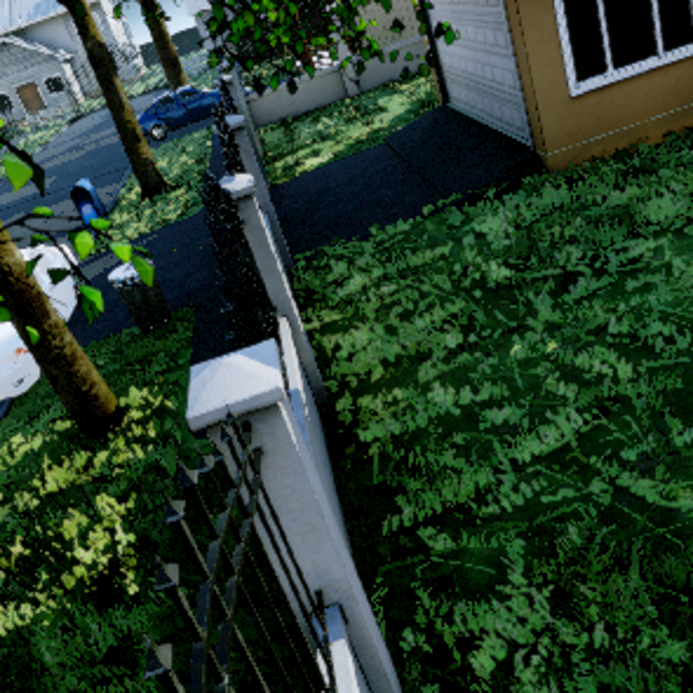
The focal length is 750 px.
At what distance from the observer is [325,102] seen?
72.8 feet

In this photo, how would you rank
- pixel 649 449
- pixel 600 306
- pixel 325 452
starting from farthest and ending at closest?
pixel 600 306 → pixel 325 452 → pixel 649 449

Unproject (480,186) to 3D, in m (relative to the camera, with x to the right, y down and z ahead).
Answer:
(2.00, -2.43, 11.25)

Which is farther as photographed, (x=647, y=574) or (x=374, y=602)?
(x=374, y=602)

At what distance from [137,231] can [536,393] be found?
11.9 m

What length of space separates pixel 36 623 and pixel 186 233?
32.8 feet

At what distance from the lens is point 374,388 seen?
7.87 metres

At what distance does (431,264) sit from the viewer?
32.3 ft

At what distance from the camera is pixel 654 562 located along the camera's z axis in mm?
4656

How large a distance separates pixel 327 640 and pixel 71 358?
18.0 ft

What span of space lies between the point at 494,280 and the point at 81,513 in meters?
5.25

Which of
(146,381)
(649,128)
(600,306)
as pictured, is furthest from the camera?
(649,128)

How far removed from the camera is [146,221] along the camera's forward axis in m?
17.0

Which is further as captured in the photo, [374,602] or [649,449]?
[649,449]

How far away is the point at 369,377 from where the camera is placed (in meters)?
8.09

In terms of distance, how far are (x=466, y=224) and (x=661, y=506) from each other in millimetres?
5881

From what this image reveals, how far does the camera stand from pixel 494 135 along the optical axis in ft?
41.4

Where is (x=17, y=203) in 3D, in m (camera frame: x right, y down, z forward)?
(-11.38, -5.01, 25.33)

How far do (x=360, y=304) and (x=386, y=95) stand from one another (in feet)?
44.2

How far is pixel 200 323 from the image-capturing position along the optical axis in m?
10.7

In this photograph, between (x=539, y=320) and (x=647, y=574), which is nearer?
(x=647, y=574)

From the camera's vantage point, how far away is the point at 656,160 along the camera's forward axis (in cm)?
1007

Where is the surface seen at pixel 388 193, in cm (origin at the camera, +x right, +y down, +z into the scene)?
(72, -268, 1291)
